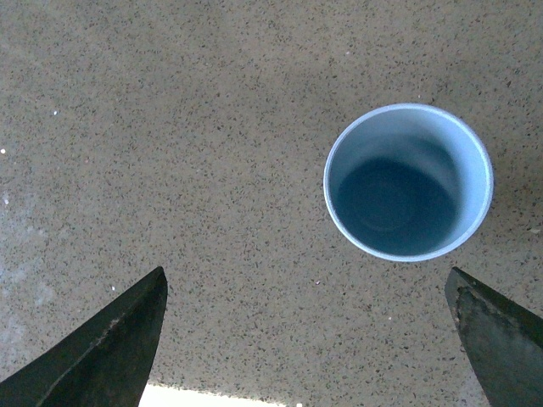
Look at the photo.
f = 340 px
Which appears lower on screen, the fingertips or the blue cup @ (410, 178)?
The fingertips.
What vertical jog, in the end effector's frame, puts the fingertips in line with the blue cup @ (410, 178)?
Down by 4.0 cm.
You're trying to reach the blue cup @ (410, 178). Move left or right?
Right.
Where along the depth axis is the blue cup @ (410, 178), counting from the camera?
About 25.8 cm.
